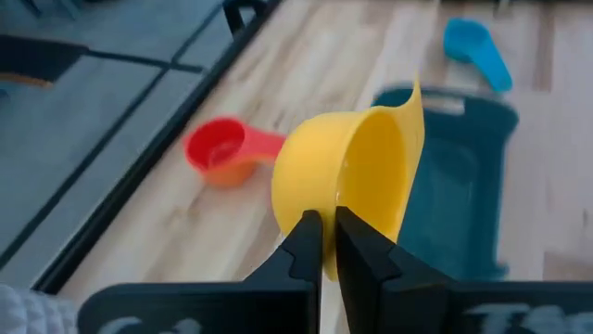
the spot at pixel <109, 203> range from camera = 400 mm
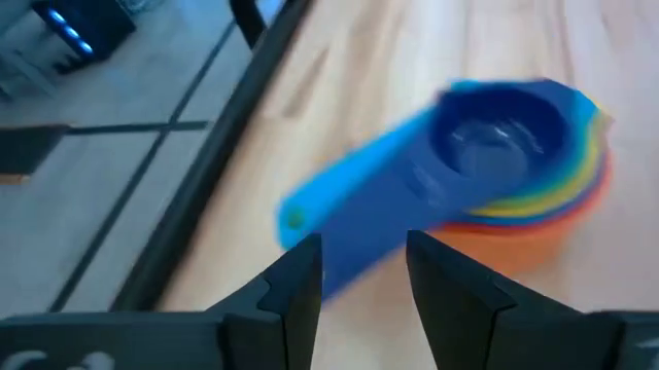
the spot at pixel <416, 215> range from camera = 126 mm
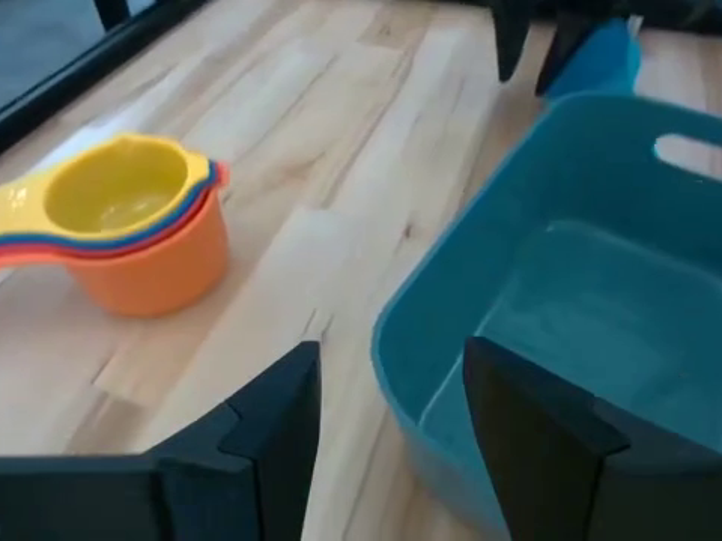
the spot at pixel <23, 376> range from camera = 231 mm
